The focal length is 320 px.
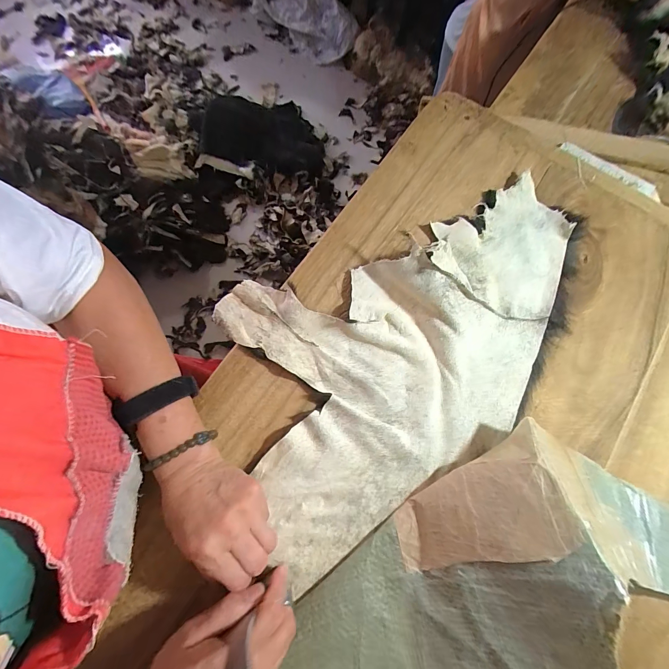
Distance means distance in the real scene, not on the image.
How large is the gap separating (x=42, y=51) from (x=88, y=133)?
3.793ft

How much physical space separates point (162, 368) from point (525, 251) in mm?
454

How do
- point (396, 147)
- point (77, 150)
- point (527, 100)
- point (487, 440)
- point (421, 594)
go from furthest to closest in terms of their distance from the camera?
point (77, 150)
point (527, 100)
point (396, 147)
point (487, 440)
point (421, 594)

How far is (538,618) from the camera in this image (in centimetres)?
26.3

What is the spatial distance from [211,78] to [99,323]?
1.88 m

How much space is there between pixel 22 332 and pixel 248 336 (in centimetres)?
21.3

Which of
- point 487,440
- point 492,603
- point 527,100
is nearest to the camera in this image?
point 492,603

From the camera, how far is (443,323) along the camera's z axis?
14.77 inches

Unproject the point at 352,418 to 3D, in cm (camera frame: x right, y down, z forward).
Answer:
(2.0, 9.4, 36.0)

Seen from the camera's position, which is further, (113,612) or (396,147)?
(396,147)

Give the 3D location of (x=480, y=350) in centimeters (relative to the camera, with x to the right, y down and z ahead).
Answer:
(17.2, 1.9, 38.2)

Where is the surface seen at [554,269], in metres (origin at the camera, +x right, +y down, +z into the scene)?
(0.279, -0.082, 0.410)

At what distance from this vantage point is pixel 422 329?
0.39 m

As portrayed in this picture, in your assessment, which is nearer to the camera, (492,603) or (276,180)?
(492,603)

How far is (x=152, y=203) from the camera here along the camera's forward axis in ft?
4.17

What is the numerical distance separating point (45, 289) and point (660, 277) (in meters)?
0.69

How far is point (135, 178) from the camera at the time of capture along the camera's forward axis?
125.0 centimetres

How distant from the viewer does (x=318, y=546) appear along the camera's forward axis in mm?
331

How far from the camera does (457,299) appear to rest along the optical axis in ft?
1.22

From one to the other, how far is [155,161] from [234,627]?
61.06 inches

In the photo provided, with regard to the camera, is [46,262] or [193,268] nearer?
[46,262]

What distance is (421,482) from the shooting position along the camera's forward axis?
0.35 meters

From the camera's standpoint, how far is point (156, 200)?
1.28 m
